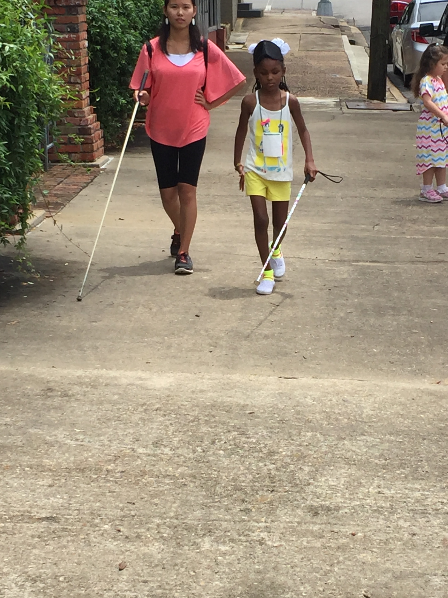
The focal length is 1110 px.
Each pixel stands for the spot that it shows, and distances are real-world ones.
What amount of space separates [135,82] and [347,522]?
12.9 feet

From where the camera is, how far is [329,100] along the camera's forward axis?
694 inches

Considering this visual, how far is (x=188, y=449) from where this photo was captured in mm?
4634

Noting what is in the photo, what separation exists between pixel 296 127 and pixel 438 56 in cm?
291

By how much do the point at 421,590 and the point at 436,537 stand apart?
37 centimetres

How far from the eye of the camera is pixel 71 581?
3635 millimetres

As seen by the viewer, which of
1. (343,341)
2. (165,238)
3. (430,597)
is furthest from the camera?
(165,238)

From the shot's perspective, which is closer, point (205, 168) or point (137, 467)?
point (137, 467)

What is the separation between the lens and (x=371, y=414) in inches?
198

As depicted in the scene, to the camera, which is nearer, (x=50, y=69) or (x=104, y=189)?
(x=50, y=69)

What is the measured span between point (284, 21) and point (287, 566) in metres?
34.1

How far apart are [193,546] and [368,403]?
1568 millimetres

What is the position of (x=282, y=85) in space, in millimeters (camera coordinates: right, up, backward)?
(366, 1343, -7005)

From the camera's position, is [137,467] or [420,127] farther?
[420,127]

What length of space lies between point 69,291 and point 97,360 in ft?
4.22

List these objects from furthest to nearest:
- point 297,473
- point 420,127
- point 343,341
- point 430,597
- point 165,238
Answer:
1. point 420,127
2. point 165,238
3. point 343,341
4. point 297,473
5. point 430,597

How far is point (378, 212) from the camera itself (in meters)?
9.55

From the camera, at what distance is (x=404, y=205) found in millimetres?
9865

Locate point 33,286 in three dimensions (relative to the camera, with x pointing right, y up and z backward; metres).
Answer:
(-1.19, 0.08, -6.99)

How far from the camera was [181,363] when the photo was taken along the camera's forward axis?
5.73m

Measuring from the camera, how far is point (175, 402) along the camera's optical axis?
514 centimetres

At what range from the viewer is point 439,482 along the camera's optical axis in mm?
4367

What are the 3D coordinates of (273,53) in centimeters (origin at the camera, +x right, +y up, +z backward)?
(30, 148, -674)
